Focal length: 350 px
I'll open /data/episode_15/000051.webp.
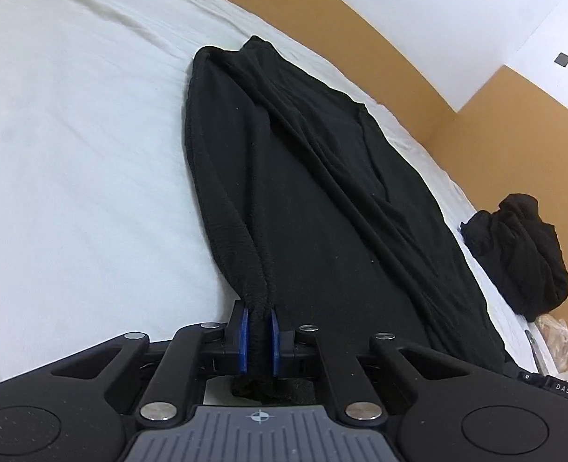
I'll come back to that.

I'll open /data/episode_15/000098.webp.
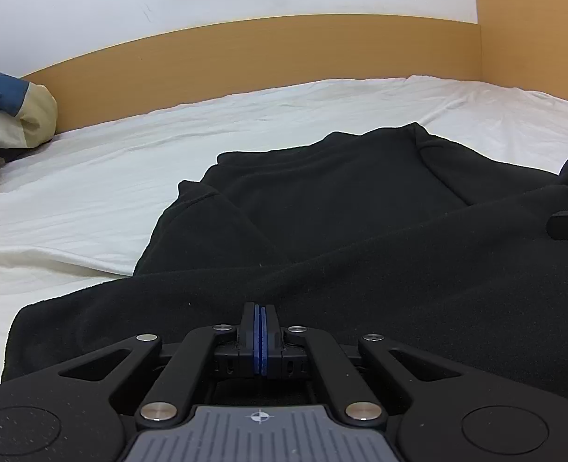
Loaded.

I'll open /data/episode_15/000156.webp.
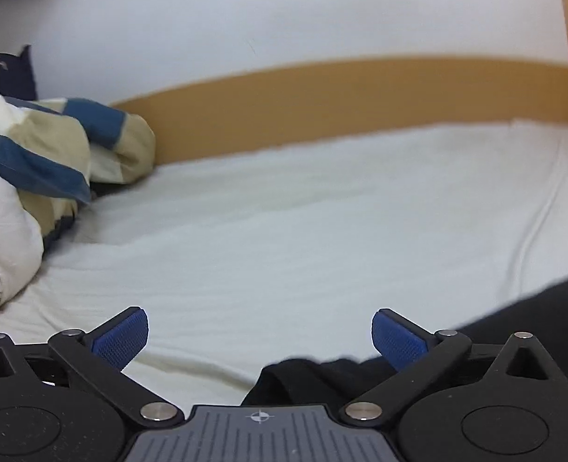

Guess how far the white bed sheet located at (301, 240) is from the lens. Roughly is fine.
46 cm
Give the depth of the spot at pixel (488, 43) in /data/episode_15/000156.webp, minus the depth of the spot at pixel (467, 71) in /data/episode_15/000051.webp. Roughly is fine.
-39 cm
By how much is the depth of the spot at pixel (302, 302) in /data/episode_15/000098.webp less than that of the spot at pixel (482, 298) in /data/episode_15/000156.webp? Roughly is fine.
11 cm
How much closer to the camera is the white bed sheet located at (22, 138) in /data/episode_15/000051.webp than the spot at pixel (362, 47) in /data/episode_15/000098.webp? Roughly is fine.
81 cm
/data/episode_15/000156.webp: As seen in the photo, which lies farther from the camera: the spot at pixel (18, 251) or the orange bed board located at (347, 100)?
the orange bed board located at (347, 100)
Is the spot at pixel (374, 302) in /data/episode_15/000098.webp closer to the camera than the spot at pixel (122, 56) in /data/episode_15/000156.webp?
yep
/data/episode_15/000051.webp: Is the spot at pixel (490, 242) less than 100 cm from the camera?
yep
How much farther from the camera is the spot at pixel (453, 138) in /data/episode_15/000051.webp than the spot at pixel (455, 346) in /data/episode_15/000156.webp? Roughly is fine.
125 cm
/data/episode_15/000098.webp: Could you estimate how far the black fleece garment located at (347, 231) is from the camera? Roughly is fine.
26 cm
